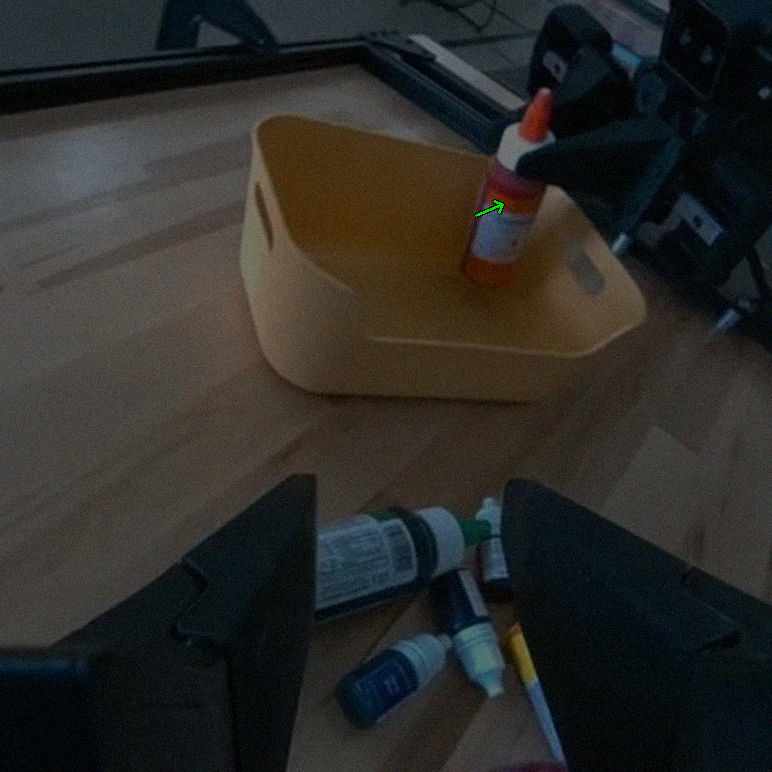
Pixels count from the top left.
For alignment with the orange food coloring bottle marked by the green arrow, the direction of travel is right.
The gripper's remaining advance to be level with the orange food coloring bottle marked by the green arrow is 30.9 cm.
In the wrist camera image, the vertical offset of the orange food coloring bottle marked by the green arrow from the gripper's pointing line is 2.1 cm up.
